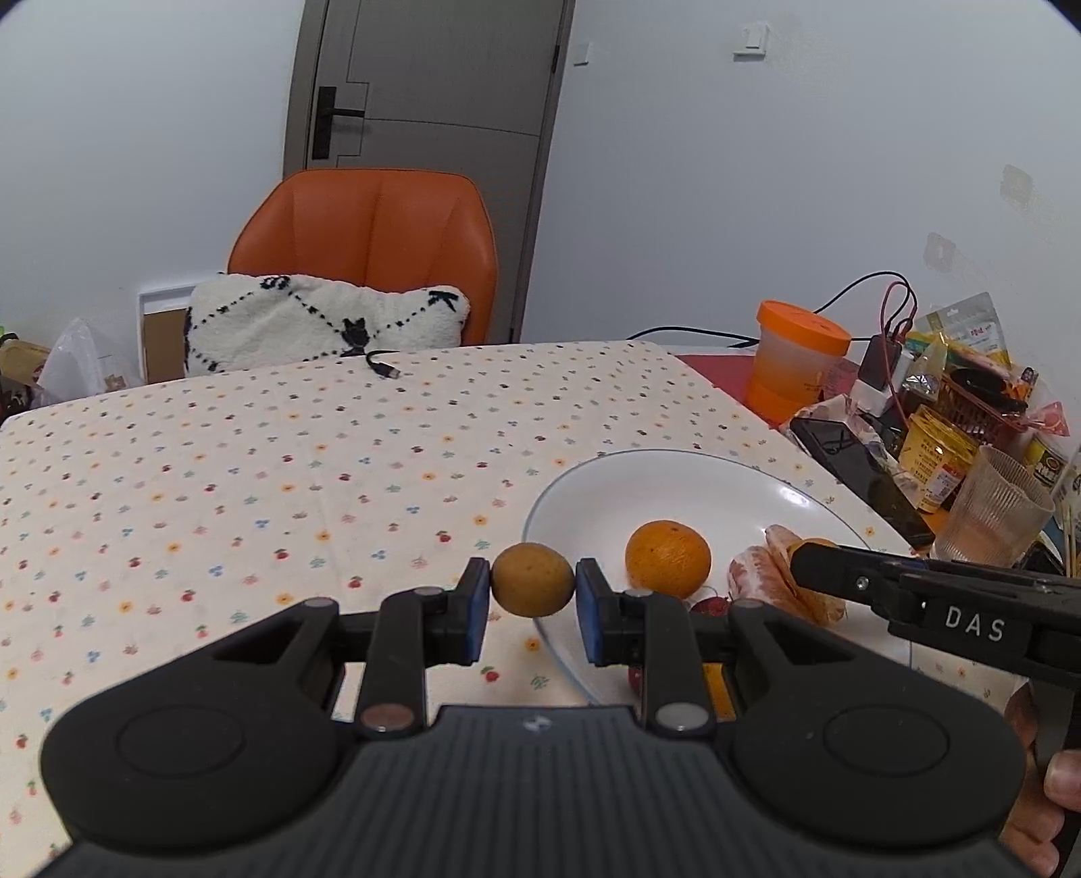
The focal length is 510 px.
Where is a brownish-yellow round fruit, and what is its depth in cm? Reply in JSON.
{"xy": [531, 577], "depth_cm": 15.0}
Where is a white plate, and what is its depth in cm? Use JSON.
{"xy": [591, 510], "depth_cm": 26.6}
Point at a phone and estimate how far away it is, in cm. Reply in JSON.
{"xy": [831, 443], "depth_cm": 40.5}
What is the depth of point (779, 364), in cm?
45.0
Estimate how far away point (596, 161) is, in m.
1.35
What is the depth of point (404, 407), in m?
0.38
